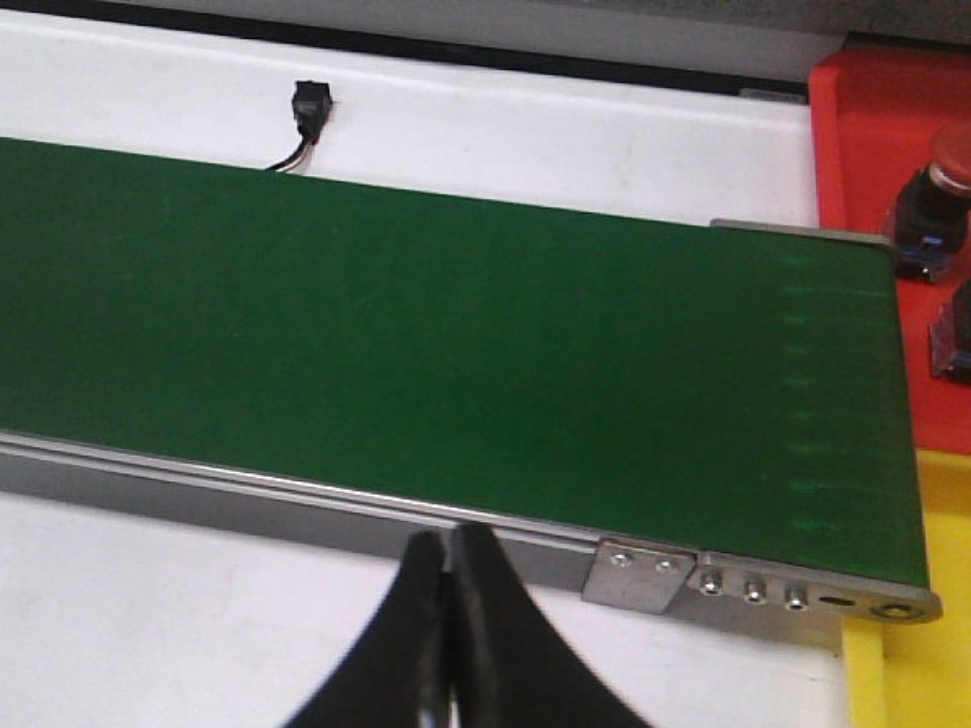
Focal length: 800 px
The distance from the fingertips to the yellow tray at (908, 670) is 282 millimetres.
